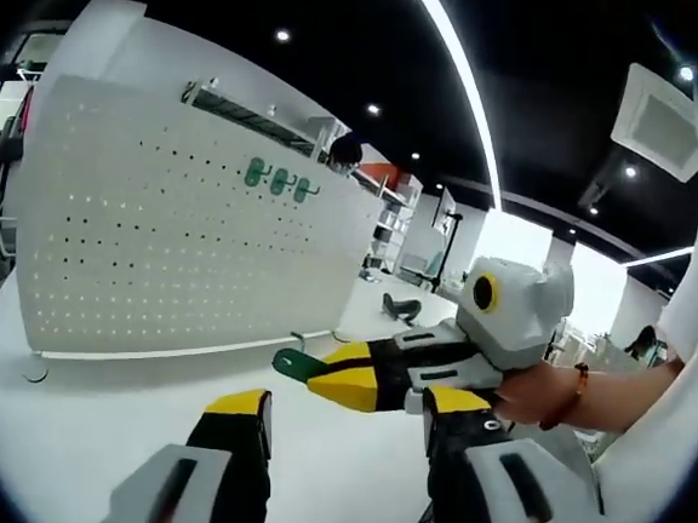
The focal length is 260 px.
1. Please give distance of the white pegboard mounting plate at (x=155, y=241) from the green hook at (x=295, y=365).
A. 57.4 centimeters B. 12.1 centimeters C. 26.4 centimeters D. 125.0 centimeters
C.
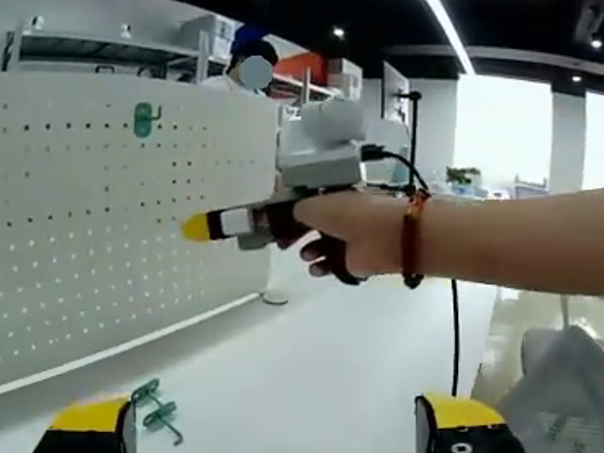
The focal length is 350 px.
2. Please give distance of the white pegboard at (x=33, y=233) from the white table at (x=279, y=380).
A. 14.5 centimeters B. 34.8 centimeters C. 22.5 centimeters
B.
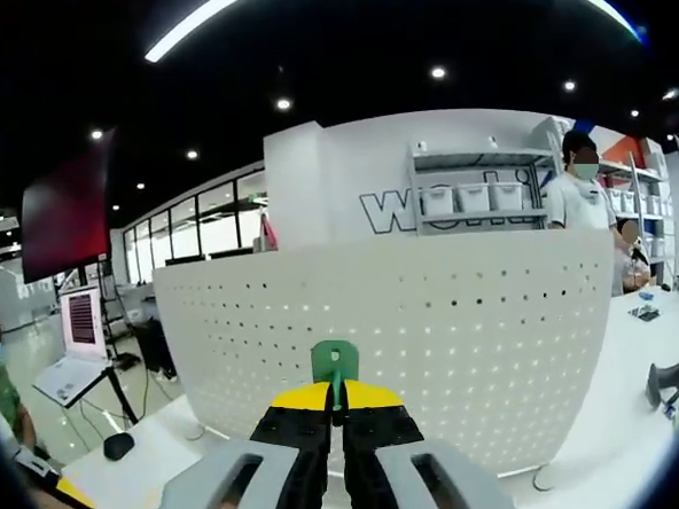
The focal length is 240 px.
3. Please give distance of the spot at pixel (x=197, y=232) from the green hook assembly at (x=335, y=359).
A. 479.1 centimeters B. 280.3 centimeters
A.
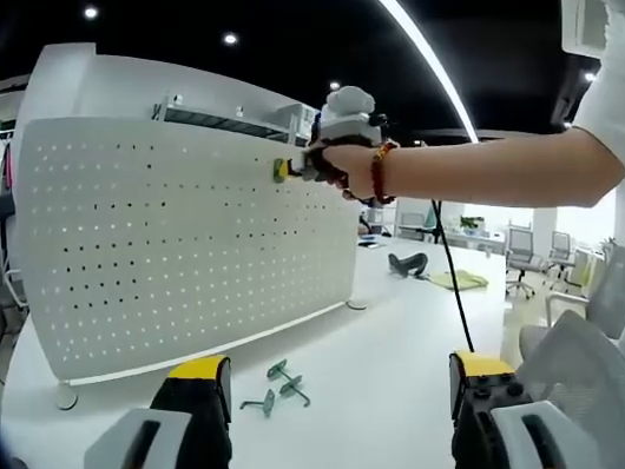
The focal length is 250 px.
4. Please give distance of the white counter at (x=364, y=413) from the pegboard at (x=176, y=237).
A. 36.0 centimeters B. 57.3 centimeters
A.
